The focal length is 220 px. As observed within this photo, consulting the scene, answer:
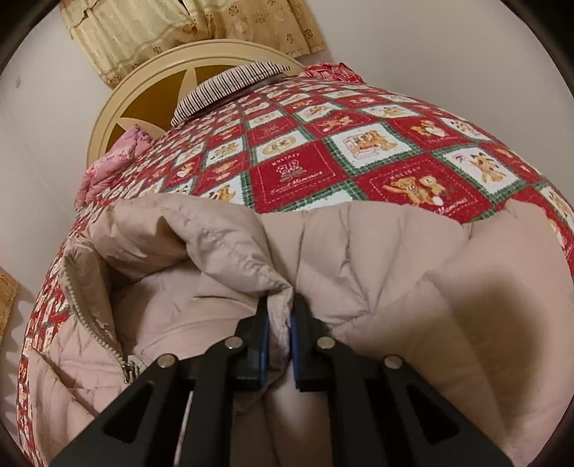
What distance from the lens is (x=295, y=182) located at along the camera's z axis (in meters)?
0.21

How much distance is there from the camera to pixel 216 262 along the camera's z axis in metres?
0.12

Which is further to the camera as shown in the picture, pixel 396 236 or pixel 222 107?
pixel 222 107

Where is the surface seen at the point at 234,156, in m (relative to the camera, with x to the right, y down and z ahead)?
(-0.076, -0.143, 0.335)

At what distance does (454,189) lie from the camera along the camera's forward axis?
0.440ft

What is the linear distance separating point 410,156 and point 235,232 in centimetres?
18.7

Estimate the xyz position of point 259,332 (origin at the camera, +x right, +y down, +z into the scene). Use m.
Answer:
(-0.008, 0.035, 0.082)

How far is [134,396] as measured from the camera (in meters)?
0.04

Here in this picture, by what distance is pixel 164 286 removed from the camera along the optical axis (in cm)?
15.0

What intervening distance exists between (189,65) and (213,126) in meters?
0.89

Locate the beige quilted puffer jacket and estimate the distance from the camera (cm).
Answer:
[377, 252], 10.3 cm

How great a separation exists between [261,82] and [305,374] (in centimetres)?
115.2

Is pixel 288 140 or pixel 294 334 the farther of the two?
pixel 288 140

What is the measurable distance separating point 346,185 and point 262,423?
0.18 m

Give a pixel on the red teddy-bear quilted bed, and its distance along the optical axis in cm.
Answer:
(298, 172), 22.1 cm

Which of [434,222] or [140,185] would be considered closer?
[434,222]

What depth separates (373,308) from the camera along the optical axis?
8.9cm

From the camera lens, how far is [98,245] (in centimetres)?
14.5

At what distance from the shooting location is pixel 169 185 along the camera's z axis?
1.174ft
